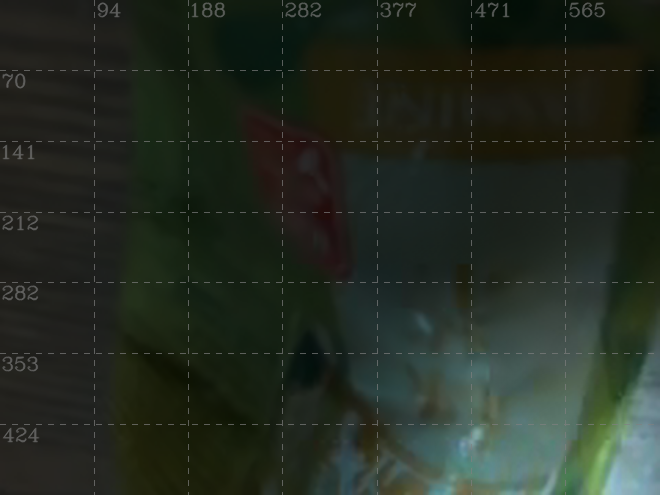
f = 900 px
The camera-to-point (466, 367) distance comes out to 7.9 centimetres.
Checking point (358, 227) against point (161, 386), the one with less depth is point (358, 227).
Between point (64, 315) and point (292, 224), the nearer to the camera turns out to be point (292, 224).
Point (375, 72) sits 6.9 centimetres from the camera.
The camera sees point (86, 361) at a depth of 14.6 centimetres.
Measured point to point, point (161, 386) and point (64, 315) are 4.4 centimetres apart.
